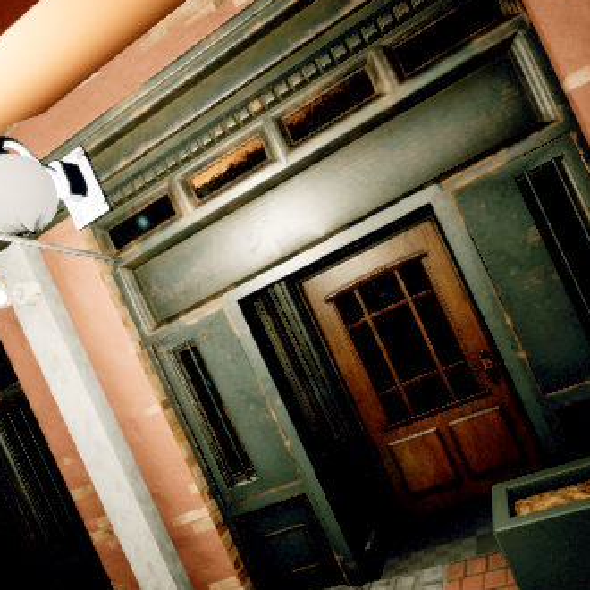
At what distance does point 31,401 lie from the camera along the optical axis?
4181mm

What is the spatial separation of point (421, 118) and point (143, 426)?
8.71 ft

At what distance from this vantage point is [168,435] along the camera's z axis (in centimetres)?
384

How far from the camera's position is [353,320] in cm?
474

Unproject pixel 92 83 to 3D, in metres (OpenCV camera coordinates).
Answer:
(-1.34, -1.36, 3.83)

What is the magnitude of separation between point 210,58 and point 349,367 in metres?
2.54

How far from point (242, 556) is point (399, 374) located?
73.9 inches

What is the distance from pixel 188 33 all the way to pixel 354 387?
2.84m

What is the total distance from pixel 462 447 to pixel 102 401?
2.77m

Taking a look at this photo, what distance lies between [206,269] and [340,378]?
1.52 meters

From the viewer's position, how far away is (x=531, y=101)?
10.7 feet

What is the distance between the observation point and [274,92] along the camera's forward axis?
139 inches

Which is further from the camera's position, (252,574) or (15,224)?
(252,574)

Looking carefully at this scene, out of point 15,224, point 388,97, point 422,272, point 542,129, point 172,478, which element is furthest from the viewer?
point 422,272

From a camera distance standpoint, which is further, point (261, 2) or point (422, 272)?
point (422, 272)

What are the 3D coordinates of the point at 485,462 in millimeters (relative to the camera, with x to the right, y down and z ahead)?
(1477, 1327, 4446)

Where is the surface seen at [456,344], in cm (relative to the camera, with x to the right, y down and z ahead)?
(125, 41, 450)

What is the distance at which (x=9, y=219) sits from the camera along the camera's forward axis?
2137 millimetres

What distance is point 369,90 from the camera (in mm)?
3483

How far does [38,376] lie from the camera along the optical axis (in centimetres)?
414

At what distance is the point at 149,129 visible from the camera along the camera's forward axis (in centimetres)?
366

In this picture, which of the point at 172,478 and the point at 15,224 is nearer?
the point at 15,224

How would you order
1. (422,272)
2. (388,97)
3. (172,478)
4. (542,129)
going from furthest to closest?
(422,272), (172,478), (388,97), (542,129)
